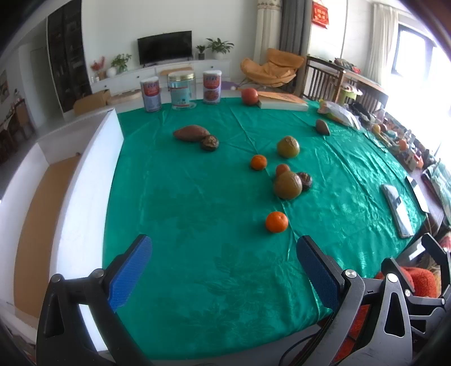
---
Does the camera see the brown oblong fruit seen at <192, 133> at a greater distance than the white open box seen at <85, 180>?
yes

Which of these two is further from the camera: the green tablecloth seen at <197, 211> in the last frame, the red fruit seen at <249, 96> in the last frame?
For the green tablecloth seen at <197, 211> in the last frame versus the red fruit seen at <249, 96> in the last frame, the deeper object is the red fruit.

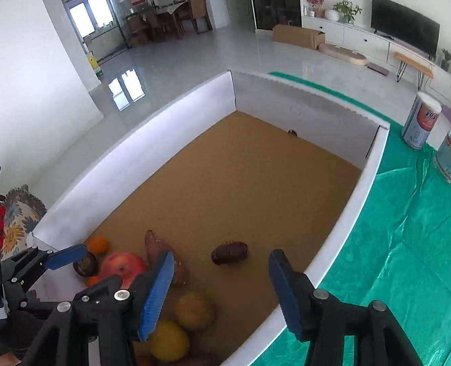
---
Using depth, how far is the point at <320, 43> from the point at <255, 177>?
The estimated distance from the point at <255, 177> to the point at <320, 43> is 262.1 cm.

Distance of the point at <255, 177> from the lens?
The distance between the camera and the point at <255, 177> comes out to 30.3 cm.

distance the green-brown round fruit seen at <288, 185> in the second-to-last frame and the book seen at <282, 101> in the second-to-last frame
A string stretched from the green-brown round fruit seen at <288, 185> in the second-to-last frame to the book seen at <282, 101> in the second-to-last frame would measure 44.1 cm.

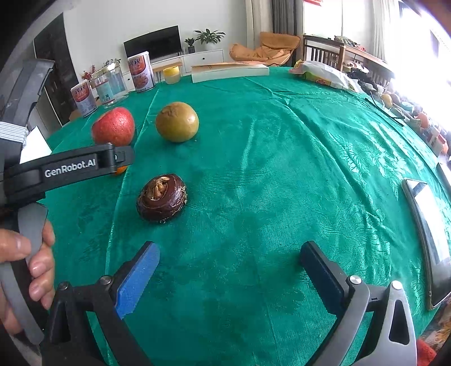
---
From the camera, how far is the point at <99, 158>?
From the viewpoint of this photo, the point at <99, 158> is 9.7 cm away.

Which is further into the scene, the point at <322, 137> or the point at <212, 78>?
Of the two, the point at <322, 137> and the point at <212, 78>, the farther is the point at <212, 78>.

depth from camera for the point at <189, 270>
In this image, the depth of the point at <189, 270> is roughly 11.1 cm.

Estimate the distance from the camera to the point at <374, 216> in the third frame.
The distance between the camera and the point at <374, 216> in the third frame comes out to 11.9 cm.

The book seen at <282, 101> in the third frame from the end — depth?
Along the camera's viewing axis, the book seen at <282, 101> in the third frame from the end is 56.0 cm out.

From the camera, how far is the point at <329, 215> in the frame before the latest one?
The point at <329, 215> in the frame before the latest one appears at a camera distance of 24.8 cm.

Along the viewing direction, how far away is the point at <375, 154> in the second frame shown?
In camera coordinates, the point at <375, 154> in the second frame shown has a depth of 18.3 cm.

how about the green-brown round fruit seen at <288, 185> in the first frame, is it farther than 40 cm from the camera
no

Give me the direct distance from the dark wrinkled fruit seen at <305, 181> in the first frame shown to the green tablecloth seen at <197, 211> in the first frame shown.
The real-world distance between the dark wrinkled fruit seen at <305, 181> in the first frame shown and the green tablecloth seen at <197, 211> in the first frame shown is approximately 19.9 cm.

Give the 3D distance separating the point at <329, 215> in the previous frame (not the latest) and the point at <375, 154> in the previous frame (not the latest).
The real-world distance between the point at <329, 215> in the previous frame (not the latest) and the point at <375, 154> in the previous frame (not the latest) is approximately 10.3 cm.

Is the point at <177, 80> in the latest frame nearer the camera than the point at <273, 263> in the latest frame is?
no

